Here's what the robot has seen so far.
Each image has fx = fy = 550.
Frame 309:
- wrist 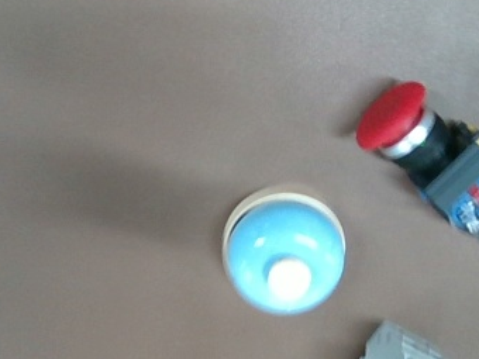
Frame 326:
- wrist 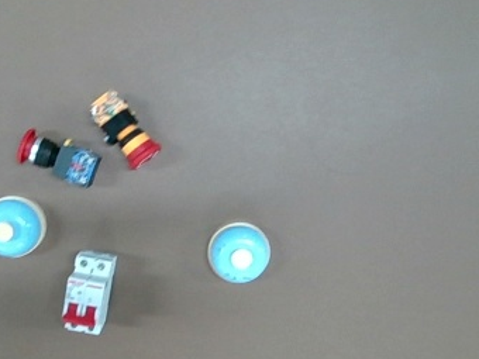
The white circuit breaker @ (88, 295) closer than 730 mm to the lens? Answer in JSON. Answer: {"result": true}
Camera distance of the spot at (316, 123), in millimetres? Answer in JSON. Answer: {"result_mm": 577}
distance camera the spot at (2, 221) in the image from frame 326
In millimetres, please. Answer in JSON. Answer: {"result_mm": 518}
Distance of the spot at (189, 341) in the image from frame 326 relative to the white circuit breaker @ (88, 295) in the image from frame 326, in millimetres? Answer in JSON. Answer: {"result_mm": 134}
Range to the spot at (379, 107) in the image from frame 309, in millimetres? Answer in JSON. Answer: {"result_mm": 261}
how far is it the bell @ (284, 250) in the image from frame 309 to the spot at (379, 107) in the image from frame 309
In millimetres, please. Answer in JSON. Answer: {"result_mm": 80}
